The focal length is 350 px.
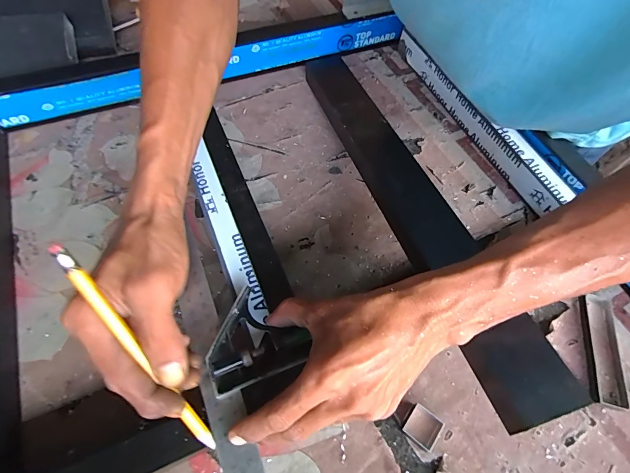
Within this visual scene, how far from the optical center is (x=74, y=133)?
0.419m

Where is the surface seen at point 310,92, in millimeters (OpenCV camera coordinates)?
(-7, -196, 477)

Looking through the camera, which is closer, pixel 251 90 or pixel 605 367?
pixel 605 367

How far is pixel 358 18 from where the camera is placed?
481mm

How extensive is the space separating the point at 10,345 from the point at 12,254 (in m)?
0.104

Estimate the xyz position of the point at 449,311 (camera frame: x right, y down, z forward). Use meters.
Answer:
(0.085, 0.048, 0.223)

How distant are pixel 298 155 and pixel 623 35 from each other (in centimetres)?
30.1

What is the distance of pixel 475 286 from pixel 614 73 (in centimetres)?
13.8

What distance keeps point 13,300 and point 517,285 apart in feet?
1.327

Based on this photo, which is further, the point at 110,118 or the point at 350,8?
the point at 350,8

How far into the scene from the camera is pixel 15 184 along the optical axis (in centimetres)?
37.8

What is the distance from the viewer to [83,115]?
0.431 m

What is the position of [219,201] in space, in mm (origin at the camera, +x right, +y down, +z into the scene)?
(-92, -34, 342)

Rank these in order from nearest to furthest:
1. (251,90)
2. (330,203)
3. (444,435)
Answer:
(444,435), (330,203), (251,90)

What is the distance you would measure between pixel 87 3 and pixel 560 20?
21.55 inches

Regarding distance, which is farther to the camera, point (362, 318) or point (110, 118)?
point (110, 118)

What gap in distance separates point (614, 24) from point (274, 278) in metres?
0.278

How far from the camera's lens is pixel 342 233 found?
0.377 metres

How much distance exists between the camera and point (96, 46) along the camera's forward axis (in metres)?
0.474

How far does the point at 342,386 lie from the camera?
0.203 metres

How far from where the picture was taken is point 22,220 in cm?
35.9

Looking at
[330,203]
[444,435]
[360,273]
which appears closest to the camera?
[444,435]

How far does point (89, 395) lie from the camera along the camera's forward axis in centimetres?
28.9
